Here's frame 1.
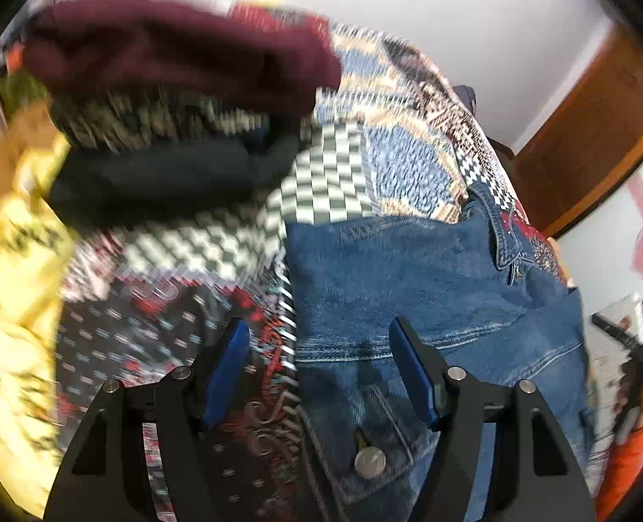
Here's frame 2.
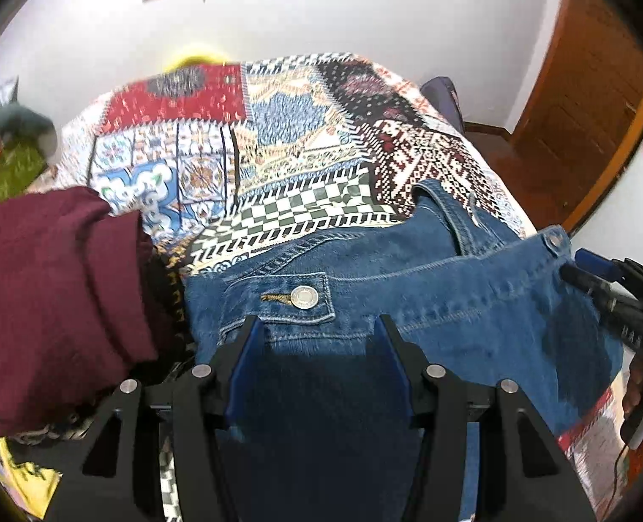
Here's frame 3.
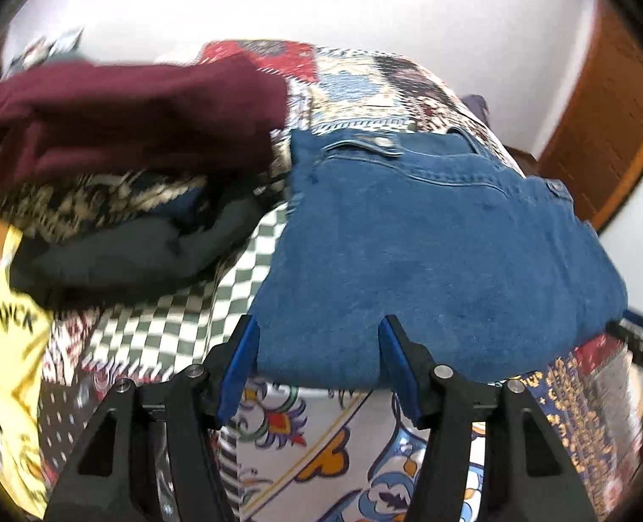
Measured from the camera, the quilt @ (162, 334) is 17.0 cm away.
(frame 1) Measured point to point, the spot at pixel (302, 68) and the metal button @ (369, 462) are 26.2 cm apart.
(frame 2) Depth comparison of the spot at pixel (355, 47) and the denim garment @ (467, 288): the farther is the spot at pixel (355, 47).
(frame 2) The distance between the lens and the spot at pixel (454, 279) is 17.2 cm.
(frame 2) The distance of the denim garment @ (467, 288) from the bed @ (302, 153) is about 23.9 cm.
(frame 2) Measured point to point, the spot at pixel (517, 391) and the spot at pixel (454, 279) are 12.4 cm apart.
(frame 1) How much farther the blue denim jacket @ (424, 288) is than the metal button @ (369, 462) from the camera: 8.2 cm.
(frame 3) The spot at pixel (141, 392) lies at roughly 6.1 cm from the camera.
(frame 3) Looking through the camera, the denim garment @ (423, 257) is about 15.6 cm away.
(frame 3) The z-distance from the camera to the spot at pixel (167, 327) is 17.5 cm.
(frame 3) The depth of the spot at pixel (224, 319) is 15.3 cm.
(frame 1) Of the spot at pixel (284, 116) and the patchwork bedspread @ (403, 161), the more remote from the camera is the patchwork bedspread @ (403, 161).
